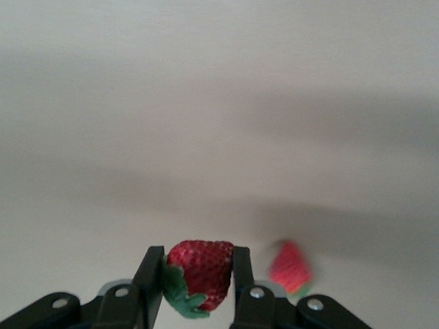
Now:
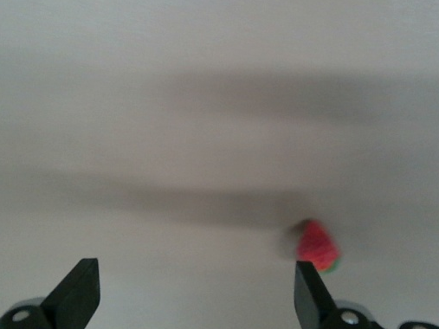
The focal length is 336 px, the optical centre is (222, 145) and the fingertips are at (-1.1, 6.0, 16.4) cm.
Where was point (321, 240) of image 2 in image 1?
[292, 262]
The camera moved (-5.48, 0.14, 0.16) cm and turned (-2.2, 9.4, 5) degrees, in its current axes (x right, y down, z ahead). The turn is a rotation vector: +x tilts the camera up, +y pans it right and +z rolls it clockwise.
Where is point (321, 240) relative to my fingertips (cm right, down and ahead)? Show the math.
In image 1: (292, 262)
Lens distortion: small
With the camera's turn undone = (292, 262) rotated by (2.2, -9.4, -5) degrees = (244, 241)
Parallax in x = 244 - 321 = -77 px
Pixels from centre = 244 - 222 = 22 px
Depth = (focal length * move right - pixels from centre * move ahead) / parallax = (336 * (-5.48) - 22 * 0.16) / (-77) = (-1841.28 - 3.52) / (-77) = -1844.8 / (-77) = 24.0 cm
Right of the camera = (x - centre x) * depth / focal length = (321 - 222) * 24.0 / 336 = 7.1 cm
Down from the camera = (y - centre y) * depth / focal length = (240 - 145) * 24.0 / 336 = 6.8 cm
Offset = (right, down, depth) - fingertips = (7.1, 6.8, 24.0) - (-1.1, 6.0, 16.4) = (8.2, 0.8, 7.6) cm
Between the fingers? no
